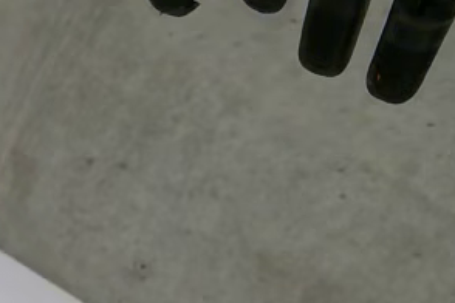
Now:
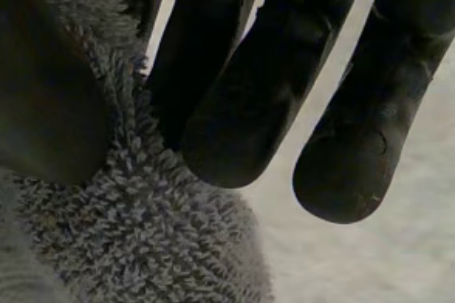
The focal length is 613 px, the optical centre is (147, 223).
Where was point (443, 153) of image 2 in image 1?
[192, 112]
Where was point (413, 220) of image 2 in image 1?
[187, 172]
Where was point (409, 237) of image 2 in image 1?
[188, 187]
